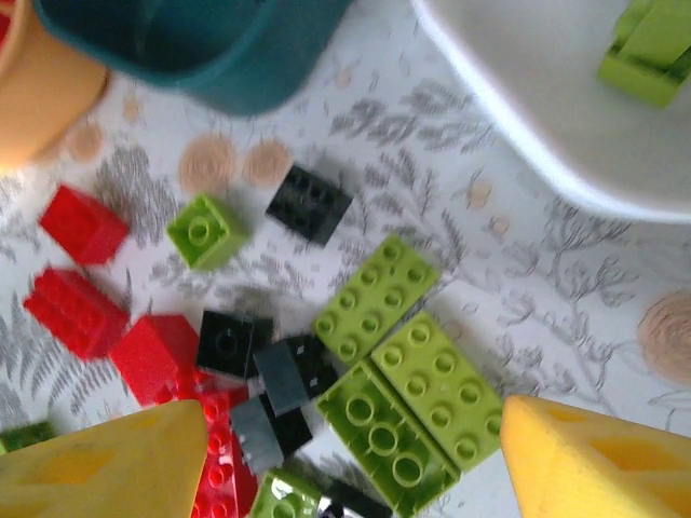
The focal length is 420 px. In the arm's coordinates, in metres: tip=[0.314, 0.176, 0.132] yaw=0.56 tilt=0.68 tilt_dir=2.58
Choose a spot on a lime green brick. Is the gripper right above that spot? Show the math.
Lime green brick: at (455, 404)
Where the gripper would land: (425, 374)
Gap right in the image ≈ 0.012 m
Gap up in the image ≈ -0.012 m
Image right, in the arm's axes = (cos(yaw), sin(yaw)) = (cos(0.56), sin(0.56)) = (0.847, 0.531)
Image up, in the arm's axes = (-sin(yaw), cos(yaw)) = (-0.531, 0.847)
Move = gap right × image right + gap up × image up = 0.012 × (0.847, 0.531) + (-0.012) × (-0.531, 0.847) = (0.017, -0.004) m
Goal = tip + move = (0.314, 0.176) + (0.017, -0.004) = (0.331, 0.172) m
Distance to move = √(0.017² + (-0.004)²) = 0.017 m
Lined up (within 0.02 m)? 0.017 < 0.02, so yes
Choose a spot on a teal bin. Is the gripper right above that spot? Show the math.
Teal bin: at (239, 54)
Where the gripper would land: (425, 374)
Gap right in the image ≈ -0.064 m
Gap up in the image ≈ 0.136 m
Image right, in the arm's axes = (cos(yaw), sin(yaw)) = (cos(0.56), sin(0.56)) = (0.847, 0.531)
Image up, in the arm's axes = (-sin(yaw), cos(yaw)) = (-0.531, 0.847)
Move = gap right × image right + gap up × image up = -0.064 × (0.847, 0.531) + 0.136 × (-0.531, 0.847) = (-0.126, 0.081) m
Goal = tip + move = (0.314, 0.176) + (-0.126, 0.081) = (0.188, 0.257) m
Distance to move = √((-0.126)² + 0.081²) = 0.150 m
Lined up (within 0.02 m)? 0.150 ≥ 0.02, so no
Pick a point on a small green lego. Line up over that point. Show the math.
Small green lego: at (207, 234)
Where the gripper would land: (425, 374)
Gap right in the image ≈ -0.111 m
Gap up in the image ≈ 0.071 m
Image right, in the arm's axes = (cos(yaw), sin(yaw)) = (cos(0.56), sin(0.56)) = (0.847, 0.531)
Image up, in the arm's axes = (-sin(yaw), cos(yaw)) = (-0.531, 0.847)
Move = gap right × image right + gap up × image up = -0.111 × (0.847, 0.531) + 0.071 × (-0.531, 0.847) = (-0.132, 0.001) m
Goal = tip + move = (0.314, 0.176) + (-0.132, 0.001) = (0.182, 0.177) m
Distance to move = √((-0.132)² + 0.001²) = 0.132 m
Lined up before moving (within 0.02 m)? 0.132 ≥ 0.02, so no
